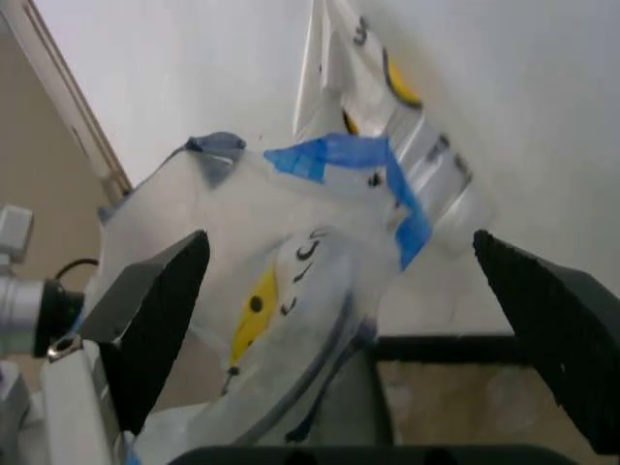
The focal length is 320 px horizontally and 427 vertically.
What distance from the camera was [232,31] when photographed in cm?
58.6

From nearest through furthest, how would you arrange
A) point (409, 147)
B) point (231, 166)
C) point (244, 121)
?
point (231, 166), point (409, 147), point (244, 121)

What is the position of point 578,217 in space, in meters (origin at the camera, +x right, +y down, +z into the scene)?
(0.381, -0.019, 0.435)

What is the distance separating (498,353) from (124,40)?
0.95m

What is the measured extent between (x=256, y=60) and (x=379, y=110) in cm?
26.1

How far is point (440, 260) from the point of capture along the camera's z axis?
1.842ft

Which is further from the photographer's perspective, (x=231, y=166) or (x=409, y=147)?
(x=409, y=147)

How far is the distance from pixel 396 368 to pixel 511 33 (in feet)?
1.73

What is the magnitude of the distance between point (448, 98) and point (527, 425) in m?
0.40

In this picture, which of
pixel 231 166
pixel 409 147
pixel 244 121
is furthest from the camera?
pixel 244 121

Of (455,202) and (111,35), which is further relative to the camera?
(111,35)

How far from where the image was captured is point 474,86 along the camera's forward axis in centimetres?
43.6

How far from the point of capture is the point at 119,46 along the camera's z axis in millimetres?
752

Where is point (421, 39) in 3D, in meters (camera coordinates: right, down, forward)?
(0.164, -0.209, 0.444)

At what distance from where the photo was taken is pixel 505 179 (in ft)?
1.52

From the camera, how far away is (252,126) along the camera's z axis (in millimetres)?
662

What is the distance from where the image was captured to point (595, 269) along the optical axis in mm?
450

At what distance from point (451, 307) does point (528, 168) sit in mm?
235

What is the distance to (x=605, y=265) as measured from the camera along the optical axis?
443 mm

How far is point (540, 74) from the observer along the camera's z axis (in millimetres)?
395

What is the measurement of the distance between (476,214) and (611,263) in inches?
7.20

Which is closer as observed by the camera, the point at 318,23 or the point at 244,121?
the point at 318,23

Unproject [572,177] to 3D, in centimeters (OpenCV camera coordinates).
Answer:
(36.0, -5.9, 42.1)
